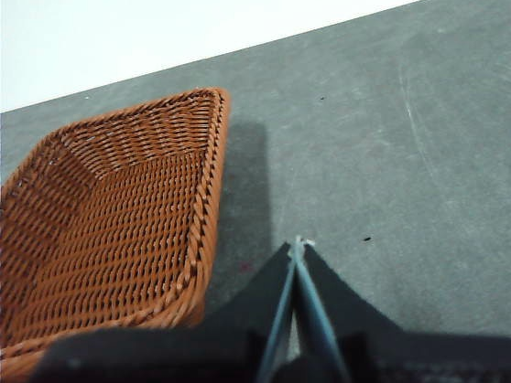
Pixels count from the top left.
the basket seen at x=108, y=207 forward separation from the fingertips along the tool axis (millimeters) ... 219
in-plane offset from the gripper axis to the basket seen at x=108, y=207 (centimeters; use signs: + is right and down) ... (-17.1, 9.2)
